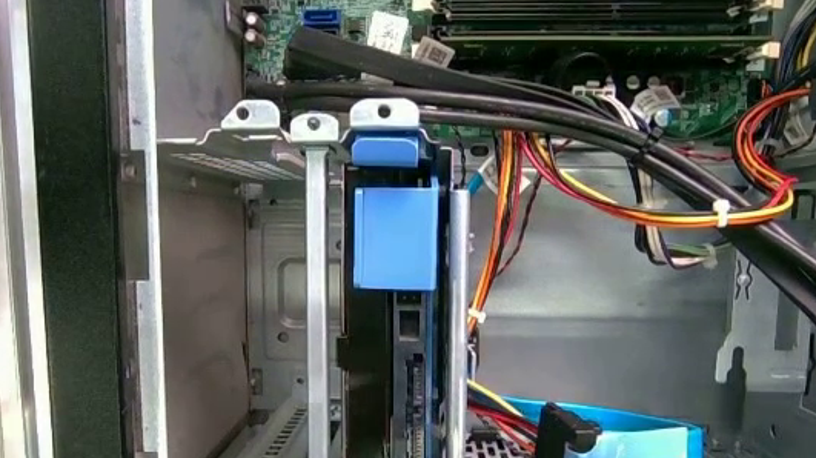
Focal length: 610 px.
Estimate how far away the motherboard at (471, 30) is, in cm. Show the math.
Physical span ≈ 22.9 cm
Edges: (258, 30), (769, 30)
Span in pixels = 769 - 258 = 511 px
Distance = focal length * physical span / span in pixels = 610 * 22.9 / 511 = 27.3 cm
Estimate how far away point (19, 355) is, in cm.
33.4
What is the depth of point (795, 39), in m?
0.269
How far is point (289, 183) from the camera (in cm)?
31.0
